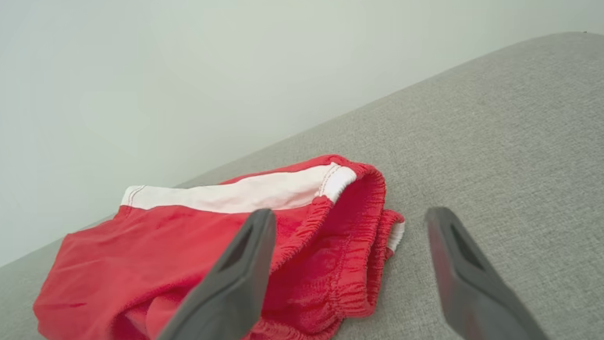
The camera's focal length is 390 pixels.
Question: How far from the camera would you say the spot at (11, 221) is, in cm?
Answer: 64.5 cm.

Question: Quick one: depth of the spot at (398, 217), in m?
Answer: 0.210 m.

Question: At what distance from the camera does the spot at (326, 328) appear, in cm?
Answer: 18.7 cm.

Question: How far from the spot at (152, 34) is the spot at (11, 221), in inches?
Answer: 15.7 in.

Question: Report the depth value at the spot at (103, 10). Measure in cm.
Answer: 50.3 cm.

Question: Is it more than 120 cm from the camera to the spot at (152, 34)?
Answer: No.

